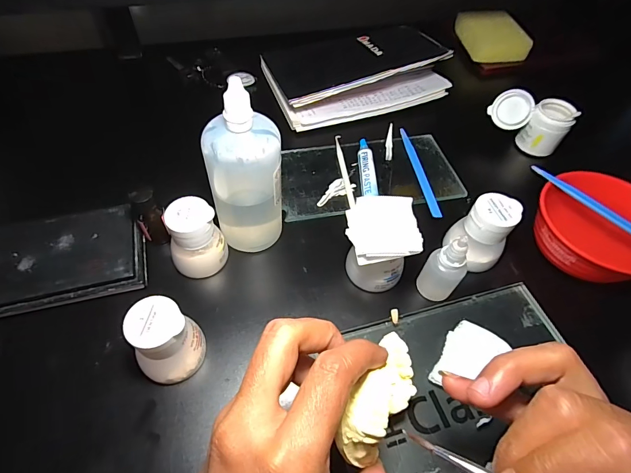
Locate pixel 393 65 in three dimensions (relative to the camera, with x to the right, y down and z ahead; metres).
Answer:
(0.093, -0.205, 0.449)

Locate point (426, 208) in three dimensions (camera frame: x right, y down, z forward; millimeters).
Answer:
(115, -29, 390)

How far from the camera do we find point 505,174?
48.7 cm

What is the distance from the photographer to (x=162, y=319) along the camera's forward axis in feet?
0.790

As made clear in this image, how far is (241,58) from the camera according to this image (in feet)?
1.695

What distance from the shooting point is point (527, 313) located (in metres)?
0.324

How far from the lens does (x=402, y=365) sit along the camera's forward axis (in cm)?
26.8

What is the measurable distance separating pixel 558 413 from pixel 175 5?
2.100 ft

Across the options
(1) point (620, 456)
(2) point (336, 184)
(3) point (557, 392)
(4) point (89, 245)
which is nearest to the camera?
(1) point (620, 456)

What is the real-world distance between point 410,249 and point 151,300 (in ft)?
0.624

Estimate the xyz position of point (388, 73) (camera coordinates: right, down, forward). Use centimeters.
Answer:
(8.6, -19.4, 44.6)

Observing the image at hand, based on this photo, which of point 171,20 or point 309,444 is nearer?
point 309,444

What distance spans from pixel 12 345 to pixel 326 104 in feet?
1.340

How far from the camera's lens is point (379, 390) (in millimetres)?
185

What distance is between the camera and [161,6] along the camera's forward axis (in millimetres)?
528

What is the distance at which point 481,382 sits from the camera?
17.8cm

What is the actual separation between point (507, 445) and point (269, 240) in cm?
24.7

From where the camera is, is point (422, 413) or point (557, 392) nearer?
point (557, 392)

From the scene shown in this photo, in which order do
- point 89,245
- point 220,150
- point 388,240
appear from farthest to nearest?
1. point 89,245
2. point 388,240
3. point 220,150

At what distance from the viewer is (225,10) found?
0.556 m

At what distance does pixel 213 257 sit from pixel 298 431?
202 mm

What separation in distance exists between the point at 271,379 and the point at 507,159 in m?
0.441

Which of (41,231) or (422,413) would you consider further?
(41,231)
